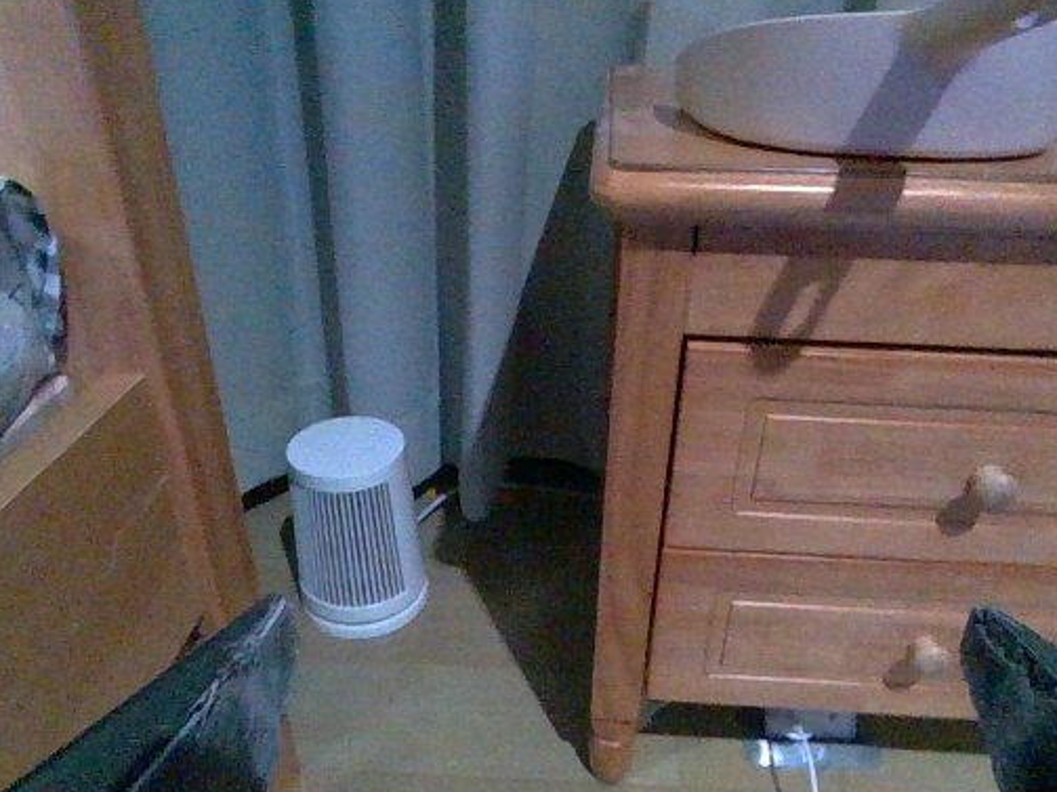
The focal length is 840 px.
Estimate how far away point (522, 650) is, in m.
0.81
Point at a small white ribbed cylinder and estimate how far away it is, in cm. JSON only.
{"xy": [356, 526], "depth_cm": 77.4}
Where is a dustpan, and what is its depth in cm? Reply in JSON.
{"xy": [871, 87], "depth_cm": 38.4}
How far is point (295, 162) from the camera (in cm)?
77.6
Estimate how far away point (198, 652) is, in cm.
8.8
